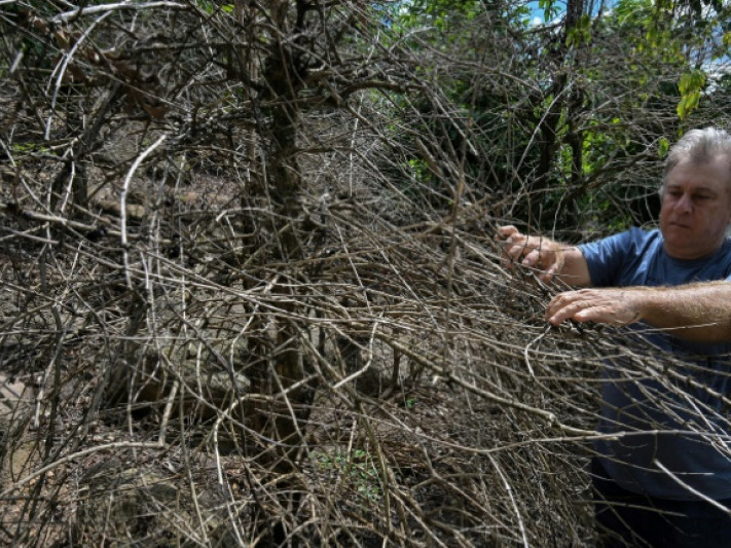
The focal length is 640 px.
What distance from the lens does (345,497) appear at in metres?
2.01

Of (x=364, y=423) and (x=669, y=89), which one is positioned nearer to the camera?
(x=364, y=423)

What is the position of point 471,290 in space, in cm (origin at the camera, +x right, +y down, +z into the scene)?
(29, 5, 173)

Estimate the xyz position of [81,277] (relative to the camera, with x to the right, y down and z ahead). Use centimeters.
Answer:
(-83, 1, 192)

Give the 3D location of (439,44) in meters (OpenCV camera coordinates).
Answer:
(0.45, -1.40, 3.86)

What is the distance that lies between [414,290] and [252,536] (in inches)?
34.0

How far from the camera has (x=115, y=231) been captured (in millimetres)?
1245

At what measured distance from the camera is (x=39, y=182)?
1696mm

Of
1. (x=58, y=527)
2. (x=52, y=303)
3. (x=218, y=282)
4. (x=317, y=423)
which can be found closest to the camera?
(x=52, y=303)

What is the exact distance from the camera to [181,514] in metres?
1.83

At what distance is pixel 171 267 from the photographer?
1.35m

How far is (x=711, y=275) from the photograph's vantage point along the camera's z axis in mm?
2043

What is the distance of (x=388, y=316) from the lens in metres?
1.71

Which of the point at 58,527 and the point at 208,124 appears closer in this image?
the point at 208,124

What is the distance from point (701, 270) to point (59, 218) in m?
1.90

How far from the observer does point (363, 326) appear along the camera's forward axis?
66.5 inches

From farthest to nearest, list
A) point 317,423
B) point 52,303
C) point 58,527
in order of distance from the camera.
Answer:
point 58,527 → point 317,423 → point 52,303

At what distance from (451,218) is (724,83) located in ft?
11.7

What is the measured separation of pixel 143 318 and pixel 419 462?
3.27 feet

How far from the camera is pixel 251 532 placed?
207 cm

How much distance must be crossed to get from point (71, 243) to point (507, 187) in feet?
5.21

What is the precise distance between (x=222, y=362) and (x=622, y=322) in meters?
0.92

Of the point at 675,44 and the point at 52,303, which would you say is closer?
the point at 52,303
